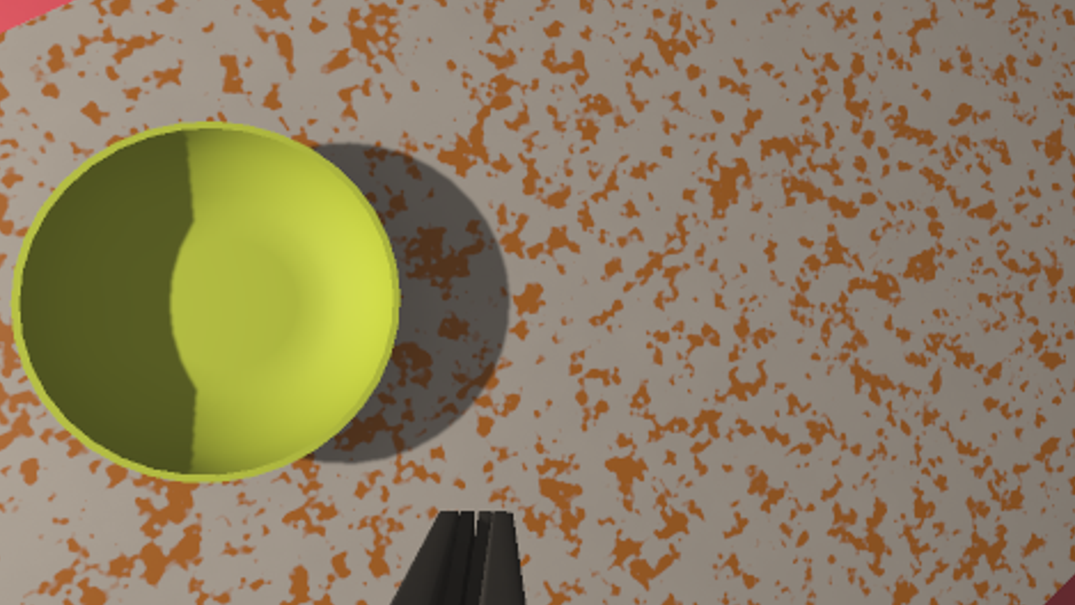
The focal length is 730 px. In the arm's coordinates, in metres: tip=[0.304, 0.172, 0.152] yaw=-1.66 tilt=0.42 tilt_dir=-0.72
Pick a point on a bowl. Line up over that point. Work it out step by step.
Bowl: at (205, 301)
Where the gripper would land: (393, 421)
Error right in the picture ≈ -0.086 m
Error up in the picture ≈ 0.057 m
Picture right, in the arm's axes = (cos(yaw), sin(yaw)) = (cos(-1.66), sin(-1.66)) = (-0.089, -0.996)
Picture up, in the arm's axes = (-sin(yaw), cos(yaw)) = (0.996, -0.089)
Move = error right · picture right + error up · picture up = -0.086 · (-0.089, -0.996) + 0.057 · (0.996, -0.089) = (0.064, 0.081) m
New position = tip + move = (0.304, 0.172) + (0.064, 0.081) = (0.368, 0.253) m
Length of the move = √(0.064² + 0.081²) = 0.103 m
Already lined up (within 0.02 m)? 0.103 ≥ 0.02, so no
